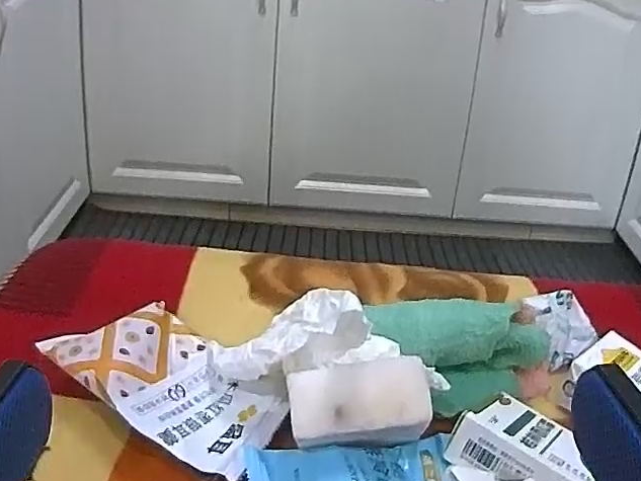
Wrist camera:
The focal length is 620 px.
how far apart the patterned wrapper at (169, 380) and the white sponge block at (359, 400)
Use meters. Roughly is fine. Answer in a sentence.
They're about 0.13 metres apart.
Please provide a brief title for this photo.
Assorted items on a colourful blanket
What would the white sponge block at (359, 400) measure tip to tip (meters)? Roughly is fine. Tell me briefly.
0.06 metres end to end.
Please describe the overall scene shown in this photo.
A cluster of household items, including printed packets, crumpled white material, a white block, a green cloth and small boxes, lies on a red, yellow and brown fabric surface. Behind it stands a row of pale cabinet doors above a dark, ribbed strip. Dark gripper fingers are visible at both lower edges of the view.
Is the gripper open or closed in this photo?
The gripper appears to be open, with its two dark fingers set far apart at the left and right edges.
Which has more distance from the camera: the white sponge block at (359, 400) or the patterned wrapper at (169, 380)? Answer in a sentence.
The patterned wrapper, it's more distant.
